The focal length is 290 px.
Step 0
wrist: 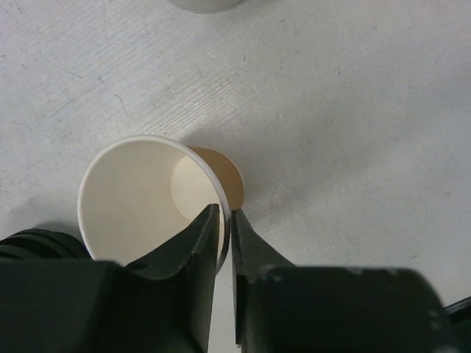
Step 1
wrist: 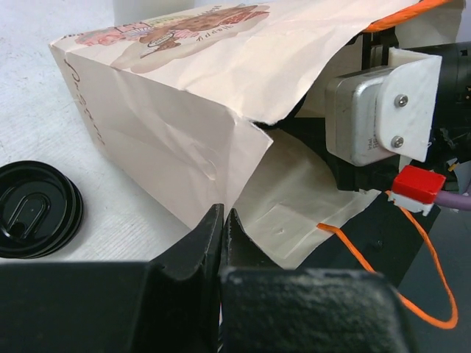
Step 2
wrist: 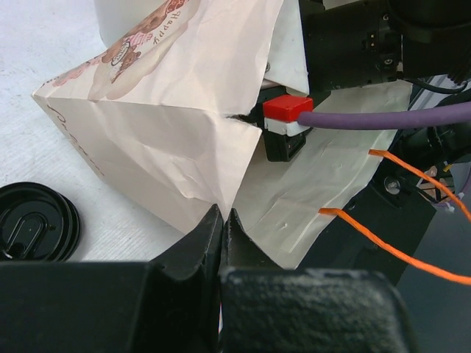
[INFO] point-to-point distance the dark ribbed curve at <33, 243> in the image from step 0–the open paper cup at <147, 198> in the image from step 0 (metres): 0.10
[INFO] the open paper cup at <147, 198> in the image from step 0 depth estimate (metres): 0.21
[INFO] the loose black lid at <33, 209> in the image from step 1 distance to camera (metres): 0.28
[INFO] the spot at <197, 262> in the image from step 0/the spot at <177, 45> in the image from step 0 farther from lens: spot at <177, 45> in the image from step 0
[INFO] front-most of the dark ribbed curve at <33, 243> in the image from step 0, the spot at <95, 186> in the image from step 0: spot at <95, 186> in the image from step 0
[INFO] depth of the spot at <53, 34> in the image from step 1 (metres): 0.38
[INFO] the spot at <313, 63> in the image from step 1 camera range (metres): 0.11
